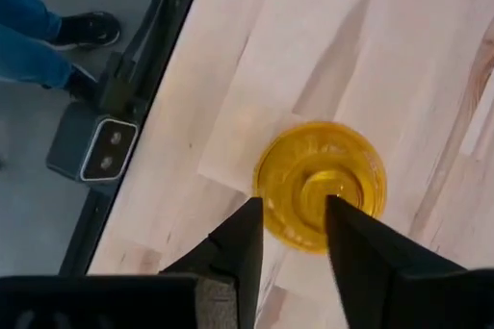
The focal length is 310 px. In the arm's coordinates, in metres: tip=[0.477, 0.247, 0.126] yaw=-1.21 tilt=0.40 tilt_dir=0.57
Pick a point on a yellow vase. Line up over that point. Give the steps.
Yellow vase: pixel (321, 162)
Going straight down, the gripper lands at: (296, 206)
Gap right in the image: about 0.010 m
Gap up in the image: about 0.017 m
Image right, in the arm's axes = (cos(yaw), sin(yaw)) = (cos(-1.21), sin(-1.21)) = (0.353, -0.936)
Image up, in the arm's axes = (-sin(yaw), cos(yaw)) = (0.936, 0.353)
Move = gap right * image right + gap up * image up = 0.010 * (0.353, -0.936) + 0.017 * (0.936, 0.353) = (0.019, -0.003) m
Goal = tip + move = (0.477, 0.247) + (0.019, -0.003) = (0.496, 0.244) m
Length of the move = sqrt(0.019^2 + (-0.003)^2) = 0.019 m
Already lined up (within 0.02 m)? 0.019 < 0.02, so yes
